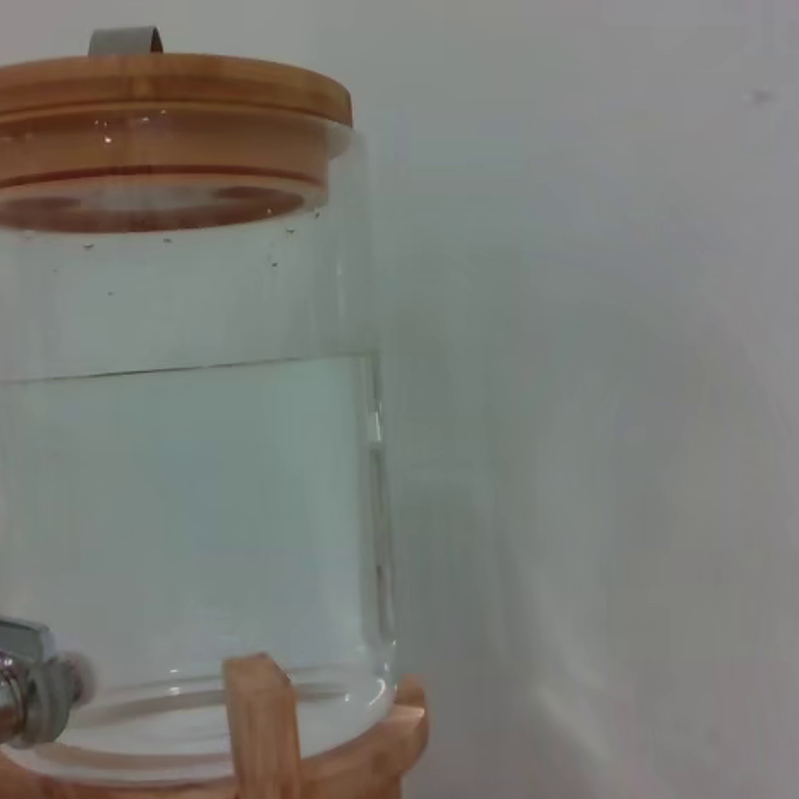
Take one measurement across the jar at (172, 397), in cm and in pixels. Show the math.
True size ≈ 21.5 cm
Edge pixels: (123, 58), (228, 772)
Apparent size = √((228 - 123)² + (772 - 58)²) = 722 px
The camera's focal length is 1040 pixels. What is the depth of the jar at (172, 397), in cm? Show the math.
Distance from the camera = focal length · true size / apparent size = 1040 · 21.5 / 722 = 31.0 cm
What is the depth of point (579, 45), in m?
0.406
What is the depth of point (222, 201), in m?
0.326
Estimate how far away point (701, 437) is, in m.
0.390
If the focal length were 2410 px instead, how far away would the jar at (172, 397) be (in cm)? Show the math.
Distance from the camera = focal length · true size / apparent size = 2410 · 21.5 / 722 = 71.8 cm
